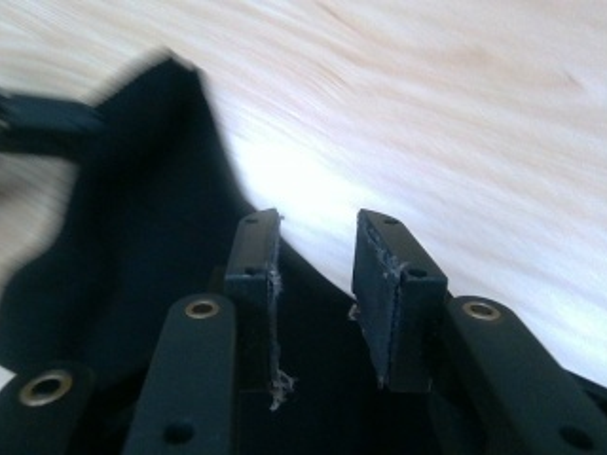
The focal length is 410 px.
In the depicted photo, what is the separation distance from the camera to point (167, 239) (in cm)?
18.3

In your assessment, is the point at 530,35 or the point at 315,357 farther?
the point at 530,35

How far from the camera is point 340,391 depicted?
0.14 meters

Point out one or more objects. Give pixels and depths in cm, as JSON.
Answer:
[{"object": "sock", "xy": [131, 218], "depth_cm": 18.9}]

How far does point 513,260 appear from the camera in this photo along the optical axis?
6.56 inches

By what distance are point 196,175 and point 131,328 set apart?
0.08 m

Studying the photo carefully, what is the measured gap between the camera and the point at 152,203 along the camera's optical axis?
191 millimetres

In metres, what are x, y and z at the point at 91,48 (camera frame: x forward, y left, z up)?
(0.246, 0.131, 0.111)

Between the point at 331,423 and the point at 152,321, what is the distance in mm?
83

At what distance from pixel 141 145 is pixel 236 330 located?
0.523ft

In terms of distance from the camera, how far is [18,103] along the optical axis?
17.4 centimetres

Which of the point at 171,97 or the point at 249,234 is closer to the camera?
the point at 249,234

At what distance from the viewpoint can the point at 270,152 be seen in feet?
0.66

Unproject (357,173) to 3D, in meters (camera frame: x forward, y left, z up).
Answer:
(0.190, -0.024, 0.025)

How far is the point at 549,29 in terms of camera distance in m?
0.21

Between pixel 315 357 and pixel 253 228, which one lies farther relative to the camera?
pixel 315 357

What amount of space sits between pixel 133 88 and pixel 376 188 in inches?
5.18

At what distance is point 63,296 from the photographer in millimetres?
173
